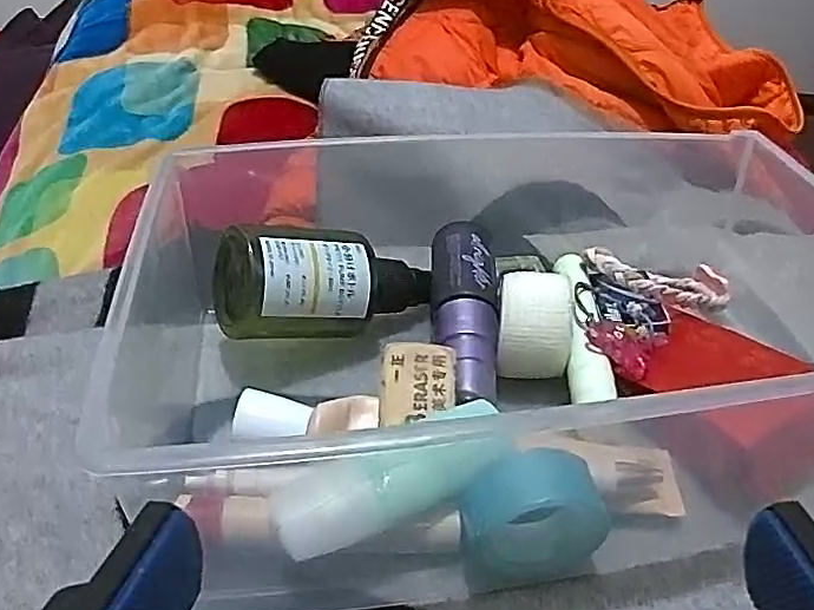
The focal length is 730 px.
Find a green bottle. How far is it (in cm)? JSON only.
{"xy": [281, 281], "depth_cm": 24.1}
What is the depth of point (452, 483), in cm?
15.8
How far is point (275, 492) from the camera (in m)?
0.15
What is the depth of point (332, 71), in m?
0.62
